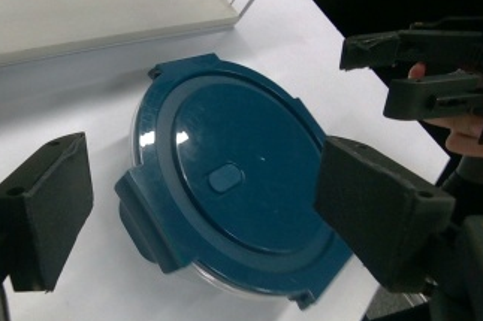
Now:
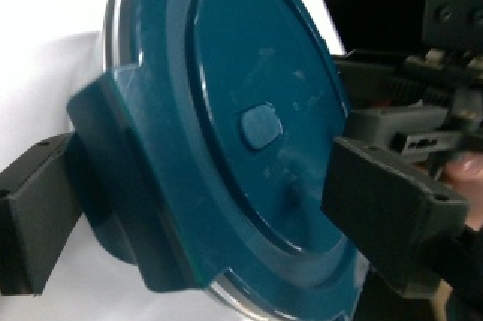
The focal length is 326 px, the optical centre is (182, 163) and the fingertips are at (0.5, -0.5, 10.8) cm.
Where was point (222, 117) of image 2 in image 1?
[193, 178]
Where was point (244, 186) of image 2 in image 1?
[212, 215]
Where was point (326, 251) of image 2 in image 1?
[298, 252]
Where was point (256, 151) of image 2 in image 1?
[221, 193]
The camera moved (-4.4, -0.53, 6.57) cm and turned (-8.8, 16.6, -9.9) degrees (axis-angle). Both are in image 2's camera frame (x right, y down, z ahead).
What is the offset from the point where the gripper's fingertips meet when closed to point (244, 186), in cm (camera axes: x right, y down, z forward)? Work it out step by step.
Same point in image 1: (212, 215)
Lens distortion: small
Without the rotation = (212, 215) rotated by (8.8, -16.6, 9.9) degrees = (112, 161)
Parallax in x = 112 - 244 = -132 px
Pixels from centre = 112 - 182 = -70 px
Depth = (focal length * move right - pixels from centre * move ahead) / parallax = (326 * (-4.4) - (-70) * 6.57) / (-132) = (-1434.4 - (-459.9)) / (-132) = -974.5 / (-132) = 7.4 cm
Right of the camera = (x - centre x) * depth / focal length = (244 - 182) * 7.4 / 326 = 1.4 cm
Down from the camera = (y - centre y) * depth / focal length = (186 - 163) * 7.4 / 326 = 0.5 cm
From the fingertips = (right, down, depth) - fingertips = (1.4, 0.5, 7.4) - (0.5, -0.5, 10.8) = (0.9, 1.0, -3.4) cm
Between the fingers? maybe
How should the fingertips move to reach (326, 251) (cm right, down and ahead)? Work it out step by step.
Same point in image 1: (298, 252)
Lens distortion: small
Without the rotation = (298, 252) rotated by (8.8, -16.6, 9.9) degrees = (186, 206)
Parallax in x = 186 - 326 = -140 px
Pixels from centre = 186 - 182 = 4 px
Depth = (focal length * move right - pixels from centre * move ahead) / parallax = (326 * (-4.4) - 4 * 6.57) / (-140) = (-1434.4 - 26.28) / (-140) = -1460.68 / (-140) = 10.4 cm
Right of the camera = (x - centre x) * depth / focal length = (326 - 182) * 10.4 / 326 = 4.6 cm
Down from the camera = (y - centre y) * depth / focal length = (251 - 163) * 10.4 / 326 = 2.8 cm
From the fingertips = (right, down, depth) - fingertips = (4.6, 2.8, 10.4) - (0.5, -0.5, 10.8) = (4.1, 3.3, -0.4) cm
Between the fingers? no
